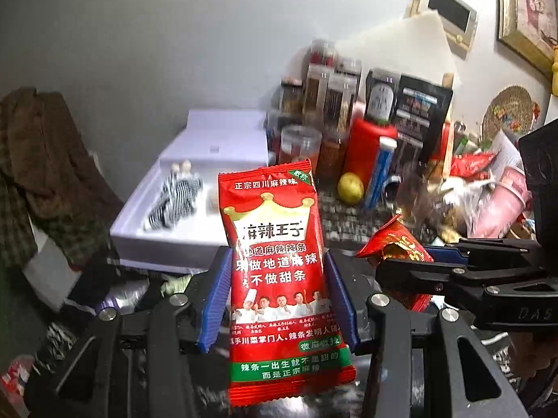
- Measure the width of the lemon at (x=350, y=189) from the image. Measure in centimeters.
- Around 5.3 cm.
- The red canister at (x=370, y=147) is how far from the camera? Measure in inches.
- Around 17.9 in.
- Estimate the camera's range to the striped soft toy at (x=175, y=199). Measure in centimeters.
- Around 36.4 cm.
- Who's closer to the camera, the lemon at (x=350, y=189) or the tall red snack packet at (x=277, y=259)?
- The tall red snack packet.
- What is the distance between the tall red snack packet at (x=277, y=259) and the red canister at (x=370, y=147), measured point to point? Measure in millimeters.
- Around 402 mm.
